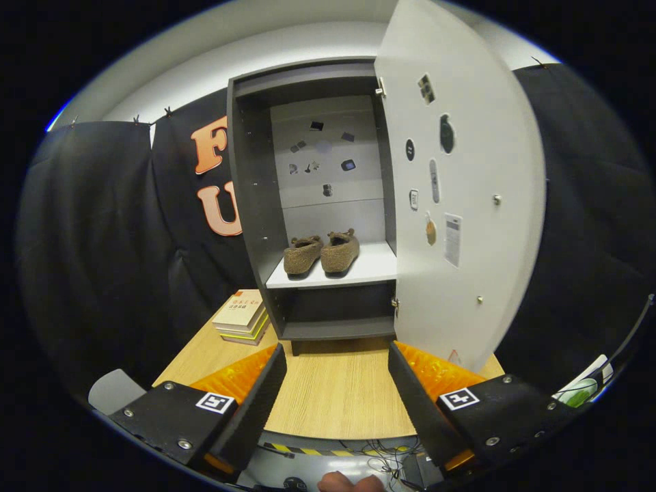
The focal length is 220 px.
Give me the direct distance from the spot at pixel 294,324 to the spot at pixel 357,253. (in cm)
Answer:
29.9 centimeters
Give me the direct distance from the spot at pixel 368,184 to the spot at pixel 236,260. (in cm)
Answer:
72.7 centimeters
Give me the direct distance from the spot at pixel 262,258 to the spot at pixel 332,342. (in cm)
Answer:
37.7 centimeters
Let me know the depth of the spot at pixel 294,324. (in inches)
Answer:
24.4 inches
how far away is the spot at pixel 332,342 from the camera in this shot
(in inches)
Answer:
25.6 inches
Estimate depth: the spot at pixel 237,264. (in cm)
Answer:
102.5 centimeters
